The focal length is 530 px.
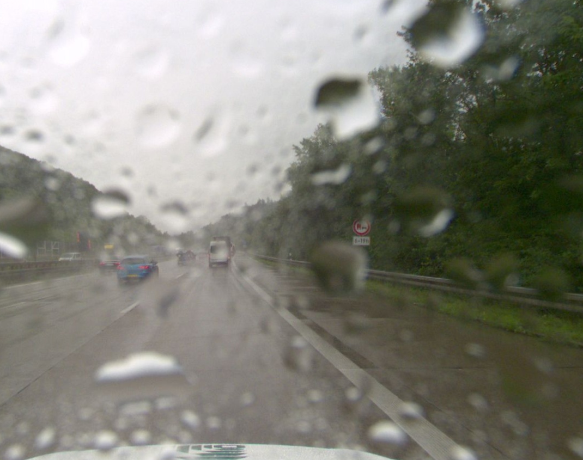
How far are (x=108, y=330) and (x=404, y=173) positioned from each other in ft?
69.3

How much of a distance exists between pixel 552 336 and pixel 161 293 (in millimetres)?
12993

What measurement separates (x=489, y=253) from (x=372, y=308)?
573 centimetres

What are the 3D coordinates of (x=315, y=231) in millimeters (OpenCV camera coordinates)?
(776, 99, 23858)

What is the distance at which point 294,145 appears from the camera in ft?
164

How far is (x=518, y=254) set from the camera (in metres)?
18.3

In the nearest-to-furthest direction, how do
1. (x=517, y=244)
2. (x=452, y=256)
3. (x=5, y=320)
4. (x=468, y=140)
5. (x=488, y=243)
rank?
(x=5, y=320) → (x=517, y=244) → (x=488, y=243) → (x=468, y=140) → (x=452, y=256)

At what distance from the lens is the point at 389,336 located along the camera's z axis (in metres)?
23.1

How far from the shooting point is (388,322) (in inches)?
917

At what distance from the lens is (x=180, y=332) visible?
9.70m

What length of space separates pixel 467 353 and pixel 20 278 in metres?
26.5

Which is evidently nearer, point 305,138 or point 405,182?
point 405,182

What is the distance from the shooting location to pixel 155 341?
8707 millimetres

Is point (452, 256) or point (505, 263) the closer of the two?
point (505, 263)

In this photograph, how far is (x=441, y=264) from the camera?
81.2 feet

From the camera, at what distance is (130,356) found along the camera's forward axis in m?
7.33

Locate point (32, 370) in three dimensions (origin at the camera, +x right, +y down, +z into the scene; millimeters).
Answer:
(-3428, 1833, 6405)

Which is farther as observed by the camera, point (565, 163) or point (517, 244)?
point (517, 244)

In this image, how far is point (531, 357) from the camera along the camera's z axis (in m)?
7.73

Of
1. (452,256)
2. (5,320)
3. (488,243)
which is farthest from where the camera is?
(452,256)

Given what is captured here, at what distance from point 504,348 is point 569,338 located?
1079mm

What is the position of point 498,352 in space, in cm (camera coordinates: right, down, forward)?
(284, 175, 822)

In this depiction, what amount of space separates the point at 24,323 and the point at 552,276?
13860 mm
